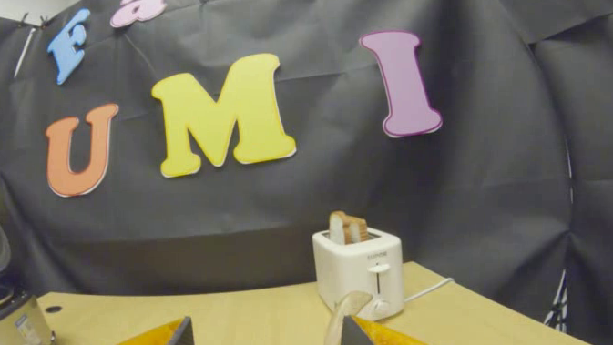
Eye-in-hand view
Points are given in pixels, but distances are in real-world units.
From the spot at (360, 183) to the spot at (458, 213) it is 26.8 centimeters.
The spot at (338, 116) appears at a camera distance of 69.6 centimeters.
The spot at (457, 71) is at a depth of 67.6 centimeters.
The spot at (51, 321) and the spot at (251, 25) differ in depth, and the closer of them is the spot at (51, 321).
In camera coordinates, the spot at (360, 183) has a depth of 69.5 centimeters.
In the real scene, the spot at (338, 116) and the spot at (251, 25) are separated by 39.4 centimeters, point to point.
